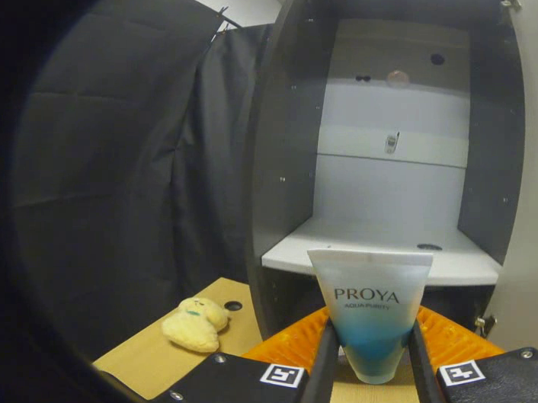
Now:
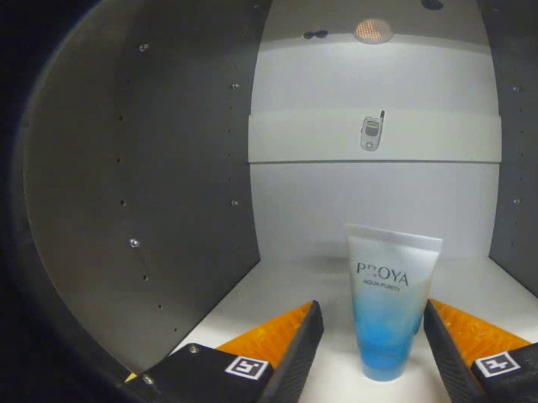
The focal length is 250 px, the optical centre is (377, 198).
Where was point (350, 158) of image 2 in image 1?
[378, 157]
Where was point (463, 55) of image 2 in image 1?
[451, 99]
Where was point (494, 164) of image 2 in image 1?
[462, 168]
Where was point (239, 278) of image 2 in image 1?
[302, 222]
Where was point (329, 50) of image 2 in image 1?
[370, 90]
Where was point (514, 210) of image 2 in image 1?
[470, 195]
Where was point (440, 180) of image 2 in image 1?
[428, 174]
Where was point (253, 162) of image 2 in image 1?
[319, 153]
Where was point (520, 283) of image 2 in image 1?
[471, 238]
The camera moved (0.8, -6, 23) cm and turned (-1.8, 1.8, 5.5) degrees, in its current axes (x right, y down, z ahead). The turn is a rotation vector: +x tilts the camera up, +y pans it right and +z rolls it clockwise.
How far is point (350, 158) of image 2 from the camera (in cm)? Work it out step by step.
In image 1: (378, 157)
Lens distortion: too large to triangulate
Depth: about 31.0 cm
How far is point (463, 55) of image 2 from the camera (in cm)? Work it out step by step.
In image 1: (451, 99)
Lens distortion: too large to triangulate
Depth: about 29.0 cm
